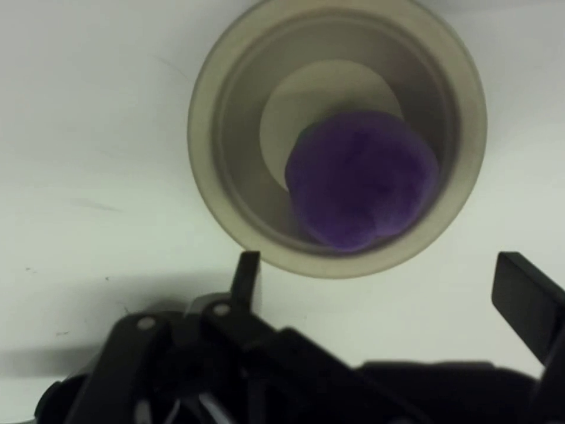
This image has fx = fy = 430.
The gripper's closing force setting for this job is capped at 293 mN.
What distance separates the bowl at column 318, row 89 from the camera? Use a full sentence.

The camera sees the bowl at column 318, row 89 at a depth of 25.6 cm.

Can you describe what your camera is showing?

A round beige bowl holding a lumpy purple object sits on a white surface, with black gripper parts visible along the bottom and right edges.

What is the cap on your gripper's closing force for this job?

The closing force is capped at 293 mN.

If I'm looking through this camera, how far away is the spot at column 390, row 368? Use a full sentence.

The spot at column 390, row 368 sits 9.5 cm from the camera.

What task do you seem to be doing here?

I seem to be either picking a soft-looking purple object out of a bowl or having just placed it there.

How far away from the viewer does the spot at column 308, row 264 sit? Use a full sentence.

From the viewpoint of this photo, the spot at column 308, row 264 is 25.1 cm away.

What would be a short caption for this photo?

Purple lump in a beige bowl

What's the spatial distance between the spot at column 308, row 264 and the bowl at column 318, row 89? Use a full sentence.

A string stretched from the spot at column 308, row 264 to the bowl at column 318, row 89 would measure 10.4 cm.

